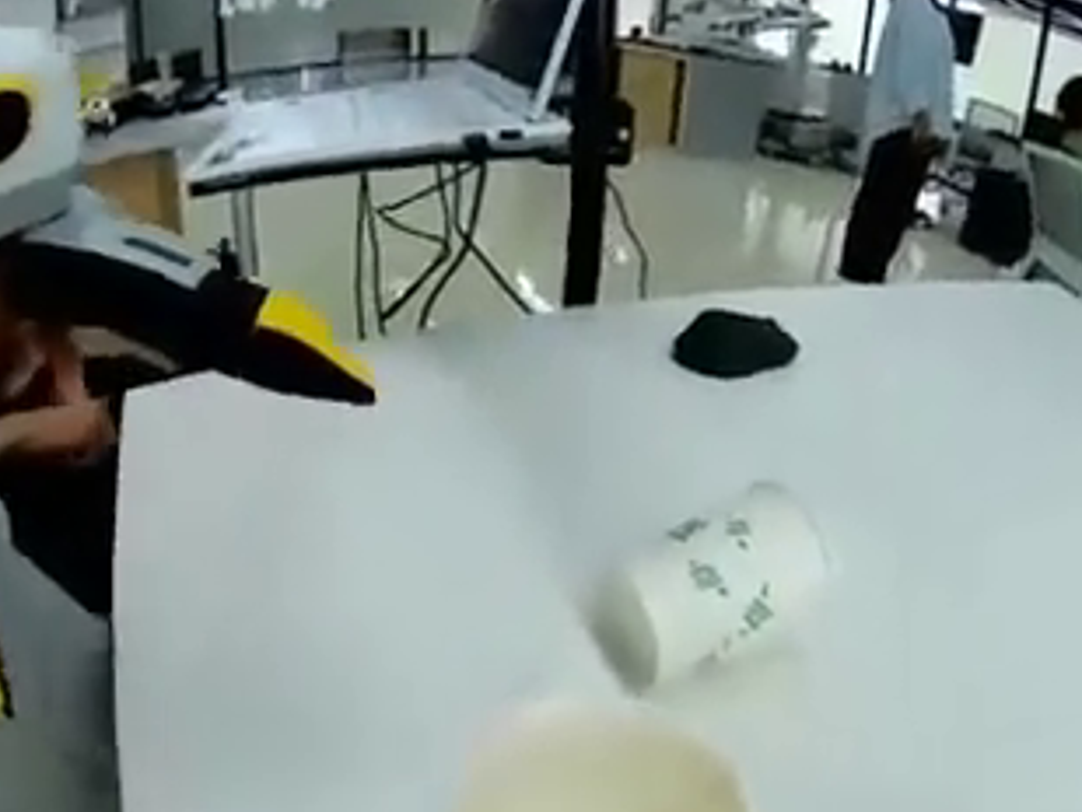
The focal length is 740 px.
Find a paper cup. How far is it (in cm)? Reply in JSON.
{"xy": [737, 568], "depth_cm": 28.2}
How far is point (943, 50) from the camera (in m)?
1.884
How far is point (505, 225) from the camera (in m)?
3.013
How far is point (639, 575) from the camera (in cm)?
28.4
